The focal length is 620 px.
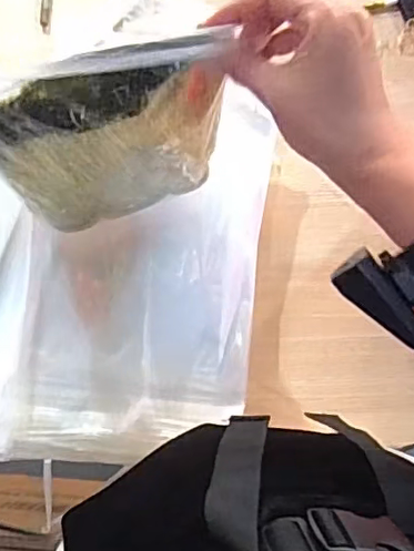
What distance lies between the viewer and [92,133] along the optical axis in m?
0.41

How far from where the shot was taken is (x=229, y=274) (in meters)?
0.65

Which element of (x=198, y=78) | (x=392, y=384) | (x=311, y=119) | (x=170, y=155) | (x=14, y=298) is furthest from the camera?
(x=392, y=384)

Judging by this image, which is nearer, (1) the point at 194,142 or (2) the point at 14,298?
(1) the point at 194,142

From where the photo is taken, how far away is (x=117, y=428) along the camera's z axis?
0.59 meters

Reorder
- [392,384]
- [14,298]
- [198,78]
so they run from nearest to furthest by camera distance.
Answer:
[198,78]
[14,298]
[392,384]

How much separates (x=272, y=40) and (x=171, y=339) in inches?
12.48

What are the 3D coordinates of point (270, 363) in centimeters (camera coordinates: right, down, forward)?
(7.1, 10.2, 71.6)

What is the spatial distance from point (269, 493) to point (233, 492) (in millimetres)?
22

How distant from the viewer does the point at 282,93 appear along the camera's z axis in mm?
382

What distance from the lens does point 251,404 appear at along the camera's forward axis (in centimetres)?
72.4

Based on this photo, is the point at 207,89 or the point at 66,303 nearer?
the point at 207,89

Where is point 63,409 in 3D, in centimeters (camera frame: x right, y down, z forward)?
(-14.4, 13.5, 60.6)

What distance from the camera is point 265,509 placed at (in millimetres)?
360

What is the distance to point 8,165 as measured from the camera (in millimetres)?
420

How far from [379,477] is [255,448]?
81 mm

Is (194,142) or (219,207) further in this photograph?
(219,207)

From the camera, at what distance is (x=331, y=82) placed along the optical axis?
36.4 cm

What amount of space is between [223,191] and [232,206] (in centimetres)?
1.8

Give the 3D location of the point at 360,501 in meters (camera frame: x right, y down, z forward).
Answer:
(0.093, 0.138, 0.376)

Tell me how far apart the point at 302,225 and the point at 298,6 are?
381 mm

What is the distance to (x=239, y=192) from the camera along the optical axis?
0.66m

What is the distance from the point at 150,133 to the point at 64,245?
0.24 meters
